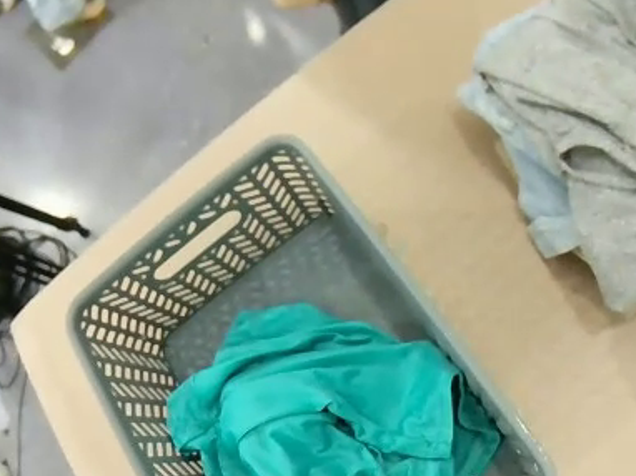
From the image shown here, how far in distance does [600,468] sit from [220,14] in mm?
1760

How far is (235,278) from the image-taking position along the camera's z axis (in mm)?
527

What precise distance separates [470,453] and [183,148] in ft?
4.734

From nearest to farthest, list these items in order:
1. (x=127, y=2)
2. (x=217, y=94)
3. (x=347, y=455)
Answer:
1. (x=347, y=455)
2. (x=217, y=94)
3. (x=127, y=2)

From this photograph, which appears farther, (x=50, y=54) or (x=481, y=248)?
(x=50, y=54)

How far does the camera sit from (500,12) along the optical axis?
54.4 cm

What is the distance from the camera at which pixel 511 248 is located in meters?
0.474

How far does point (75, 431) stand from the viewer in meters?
0.537

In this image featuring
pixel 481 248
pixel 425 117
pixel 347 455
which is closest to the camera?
pixel 347 455

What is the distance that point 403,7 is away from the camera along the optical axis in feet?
1.893

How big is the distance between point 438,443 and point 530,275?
0.156 m

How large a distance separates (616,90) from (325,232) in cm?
26.6

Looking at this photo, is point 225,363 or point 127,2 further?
point 127,2

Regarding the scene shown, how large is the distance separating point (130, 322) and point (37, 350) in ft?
0.581

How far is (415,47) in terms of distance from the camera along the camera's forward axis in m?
0.558

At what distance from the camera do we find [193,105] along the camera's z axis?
1.741 meters

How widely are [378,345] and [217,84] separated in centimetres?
144.3

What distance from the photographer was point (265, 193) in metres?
0.462

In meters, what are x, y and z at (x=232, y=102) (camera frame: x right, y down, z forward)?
(-0.244, -0.394, 1.703)

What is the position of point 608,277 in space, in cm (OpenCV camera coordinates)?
(19.2, 2.3, 36.7)

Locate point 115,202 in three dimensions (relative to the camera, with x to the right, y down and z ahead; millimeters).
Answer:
(-597, -112, 1721)

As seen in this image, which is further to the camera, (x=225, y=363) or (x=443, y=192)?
(x=443, y=192)

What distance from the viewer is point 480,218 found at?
0.489m
